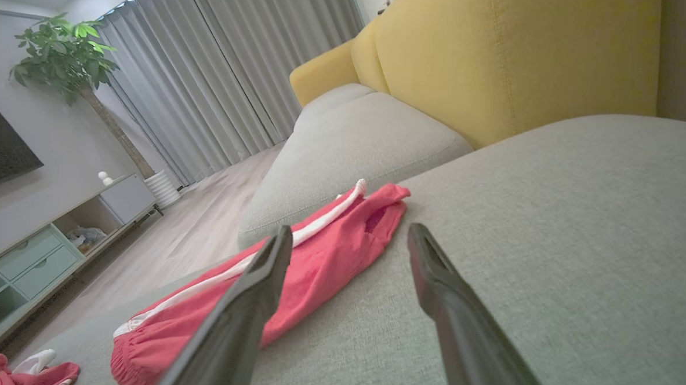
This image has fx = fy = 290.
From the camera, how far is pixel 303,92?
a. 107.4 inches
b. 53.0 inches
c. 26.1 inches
a

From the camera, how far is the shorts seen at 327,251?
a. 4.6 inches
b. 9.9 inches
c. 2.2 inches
b

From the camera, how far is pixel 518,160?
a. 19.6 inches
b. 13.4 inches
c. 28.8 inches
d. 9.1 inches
b

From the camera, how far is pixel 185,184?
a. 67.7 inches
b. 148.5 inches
b

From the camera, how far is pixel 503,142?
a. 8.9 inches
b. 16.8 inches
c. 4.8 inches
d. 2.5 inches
b

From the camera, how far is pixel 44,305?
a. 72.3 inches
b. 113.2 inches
a

